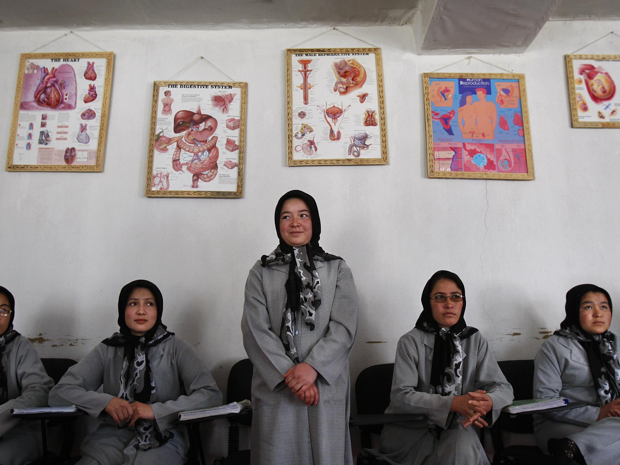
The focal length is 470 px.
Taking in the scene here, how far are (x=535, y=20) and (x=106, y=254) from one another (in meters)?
3.20

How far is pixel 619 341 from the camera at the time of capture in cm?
265

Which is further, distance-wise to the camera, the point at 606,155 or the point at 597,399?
the point at 606,155

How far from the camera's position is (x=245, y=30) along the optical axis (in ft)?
11.3

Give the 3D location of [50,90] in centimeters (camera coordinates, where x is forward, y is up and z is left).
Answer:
(334, 101, 185)

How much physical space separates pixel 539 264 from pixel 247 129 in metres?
2.16

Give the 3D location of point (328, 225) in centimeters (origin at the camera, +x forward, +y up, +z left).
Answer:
(314, 4, -12)

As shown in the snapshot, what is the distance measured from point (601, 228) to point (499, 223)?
691 mm

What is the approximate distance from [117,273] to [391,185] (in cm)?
191

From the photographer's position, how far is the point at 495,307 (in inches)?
121

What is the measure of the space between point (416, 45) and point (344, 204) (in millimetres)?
1310

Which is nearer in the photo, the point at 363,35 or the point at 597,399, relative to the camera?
the point at 597,399

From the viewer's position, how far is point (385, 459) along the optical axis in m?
2.22

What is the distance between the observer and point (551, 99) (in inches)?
133

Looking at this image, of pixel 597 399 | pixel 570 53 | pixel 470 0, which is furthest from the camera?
pixel 570 53

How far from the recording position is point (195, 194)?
314 cm

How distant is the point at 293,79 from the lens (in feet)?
10.9

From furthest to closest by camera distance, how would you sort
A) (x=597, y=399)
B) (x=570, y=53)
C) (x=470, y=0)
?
(x=570, y=53) → (x=470, y=0) → (x=597, y=399)

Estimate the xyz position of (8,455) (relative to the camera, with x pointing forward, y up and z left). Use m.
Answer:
(2.18, -1.04, 1.40)

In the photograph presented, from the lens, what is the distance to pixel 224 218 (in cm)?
314

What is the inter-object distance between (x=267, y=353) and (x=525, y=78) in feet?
8.92

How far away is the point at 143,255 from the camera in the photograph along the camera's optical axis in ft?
10.2

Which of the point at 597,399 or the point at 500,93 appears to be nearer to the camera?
the point at 597,399
